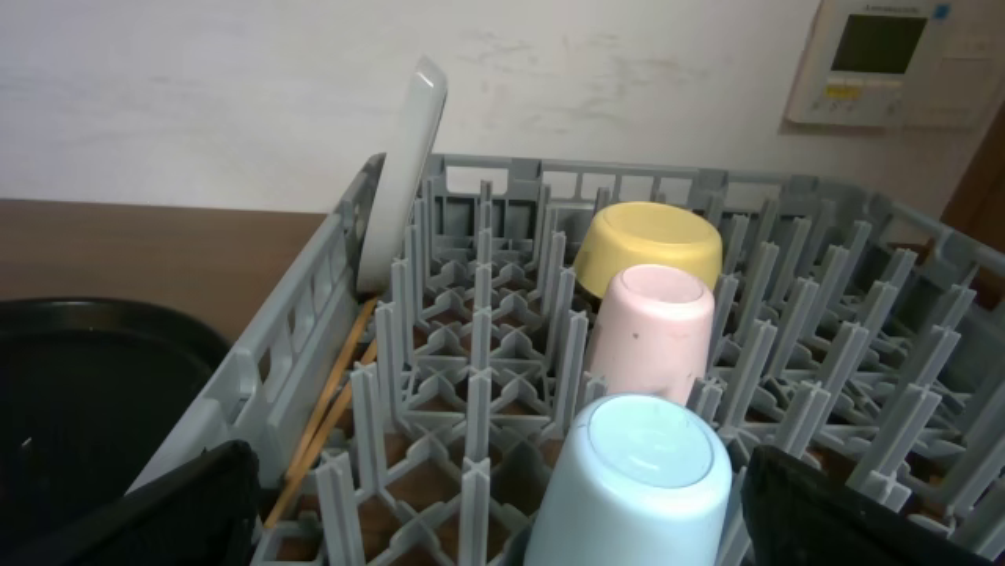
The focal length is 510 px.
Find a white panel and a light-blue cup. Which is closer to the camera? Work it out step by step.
White panel: pixel (888, 57), depth ≈ 52.8 cm
Light-blue cup: pixel (635, 496), depth ≈ 16.4 cm
Depths: 16.4 < 52.8
Closer to the camera: light-blue cup
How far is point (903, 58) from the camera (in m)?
0.528
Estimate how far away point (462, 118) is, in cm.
56.6
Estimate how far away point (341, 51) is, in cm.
53.3
